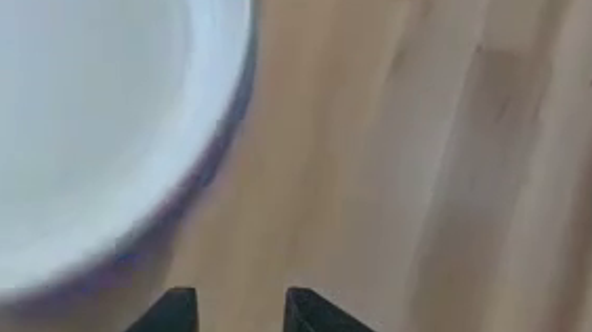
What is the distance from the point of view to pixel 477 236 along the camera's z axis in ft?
1.300

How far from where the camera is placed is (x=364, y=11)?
0.441 m

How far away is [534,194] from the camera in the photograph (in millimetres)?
402

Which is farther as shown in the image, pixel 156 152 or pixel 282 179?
pixel 282 179

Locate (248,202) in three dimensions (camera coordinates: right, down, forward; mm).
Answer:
(-29, 22, 405)

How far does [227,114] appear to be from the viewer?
0.211 m

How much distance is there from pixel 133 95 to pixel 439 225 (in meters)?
0.225

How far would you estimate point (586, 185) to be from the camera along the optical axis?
1.323 ft

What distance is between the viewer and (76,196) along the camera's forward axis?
0.695 ft

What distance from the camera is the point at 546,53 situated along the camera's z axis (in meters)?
0.428

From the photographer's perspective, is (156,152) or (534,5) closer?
(156,152)

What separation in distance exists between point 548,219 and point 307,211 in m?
0.131

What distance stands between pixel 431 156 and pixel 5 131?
0.256m

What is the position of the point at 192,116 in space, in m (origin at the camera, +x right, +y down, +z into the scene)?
(-0.033, -0.015, 0.210)

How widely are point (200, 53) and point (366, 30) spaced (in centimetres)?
22.8

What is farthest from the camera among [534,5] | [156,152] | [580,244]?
[534,5]

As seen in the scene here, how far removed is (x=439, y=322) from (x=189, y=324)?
0.315m

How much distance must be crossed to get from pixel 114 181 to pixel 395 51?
0.852ft

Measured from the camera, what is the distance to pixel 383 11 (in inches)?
17.33

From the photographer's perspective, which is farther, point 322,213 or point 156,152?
point 322,213

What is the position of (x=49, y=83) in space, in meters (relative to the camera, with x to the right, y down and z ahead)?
(-0.088, -0.030, 0.233)

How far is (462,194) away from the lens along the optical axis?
40.4 centimetres

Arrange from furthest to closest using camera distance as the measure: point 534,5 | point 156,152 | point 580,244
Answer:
point 534,5, point 580,244, point 156,152
